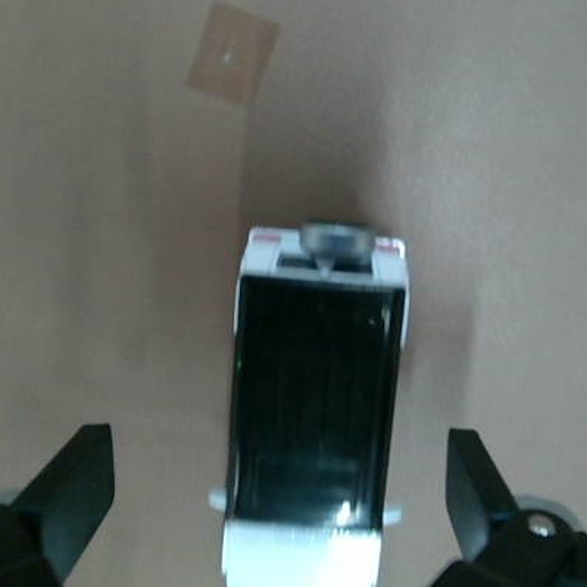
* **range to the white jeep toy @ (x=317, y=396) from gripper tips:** 1.3 inches
